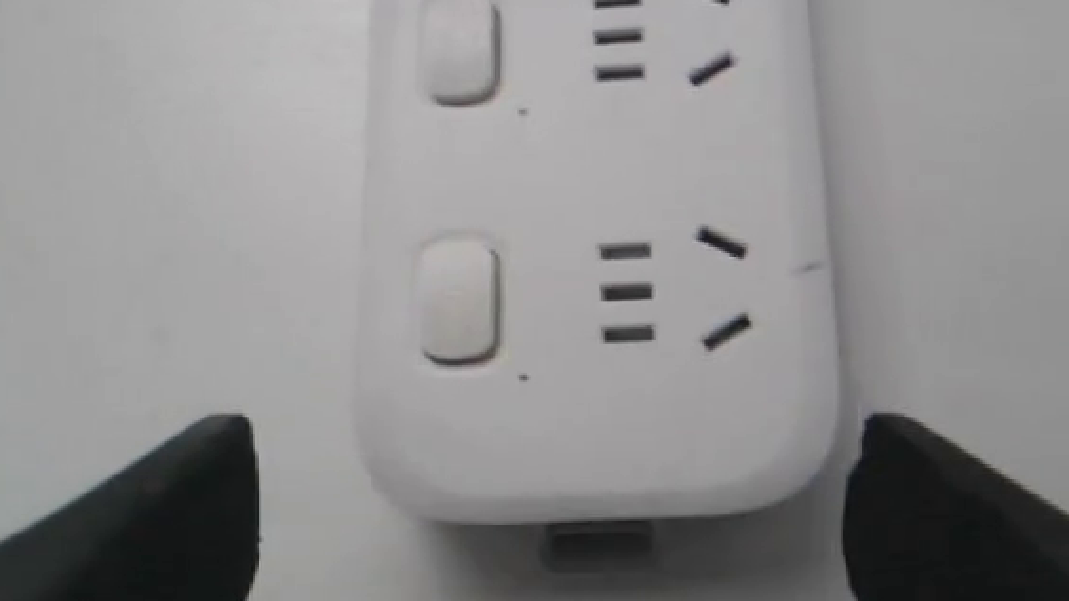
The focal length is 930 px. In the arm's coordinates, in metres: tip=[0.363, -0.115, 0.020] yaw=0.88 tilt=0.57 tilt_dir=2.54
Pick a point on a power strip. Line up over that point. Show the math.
Power strip: at (598, 331)
Where the gripper would land: (566, 515)
Error right in the picture ≈ 0.005 m
Error up in the picture ≈ 0.026 m
Picture right, in the arm's axes = (cos(yaw), sin(yaw)) = (cos(0.88), sin(0.88)) = (0.637, 0.771)
Picture up, in the arm's axes = (-sin(yaw), cos(yaw)) = (-0.771, 0.637)
Move = error right × picture right + error up × picture up = 0.005 × (0.637, 0.771) + 0.026 × (-0.771, 0.637) = (-0.017, 0.020) m
New position = tip + move = (0.363, -0.115) + (-0.017, 0.020) = (0.346, -0.095) m
Length of the move = √((-0.017)² + 0.020²) = 0.026 m
Lined up already (within 0.02 m)? 0.026 ≥ 0.02, so no
